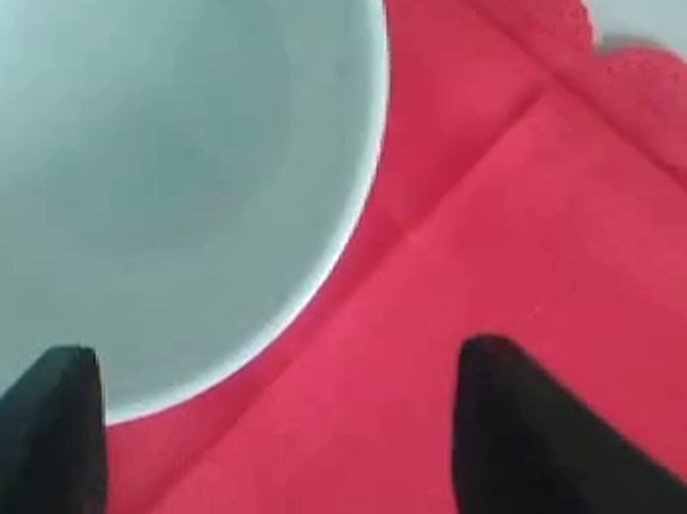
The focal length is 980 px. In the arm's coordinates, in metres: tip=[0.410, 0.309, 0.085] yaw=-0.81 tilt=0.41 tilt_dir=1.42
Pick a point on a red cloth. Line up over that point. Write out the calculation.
Red cloth: pixel (562, 200)
Where the gripper would land: (378, 279)
Offset right in the picture ≈ 0.038 m
Offset up in the picture ≈ 0.019 m
Picture right, in the arm's axes = (cos(yaw), sin(yaw)) = (cos(-0.81), sin(-0.81)) = (0.689, -0.724)
Picture up, in the arm's axes = (-sin(yaw), cos(yaw)) = (0.724, 0.689)
Move = offset right · picture right + offset up · picture up = 0.038 · (0.689, -0.724) + 0.019 · (0.724, 0.689) = (0.040, -0.014) m
Target = tip + move = (0.410, 0.309) + (0.040, -0.014) = (0.450, 0.295) m
Distance to move = √(0.040² + (-0.014)²) = 0.042 m
Lined up already (within 0.02 m)? 0.042 ≥ 0.02, so no
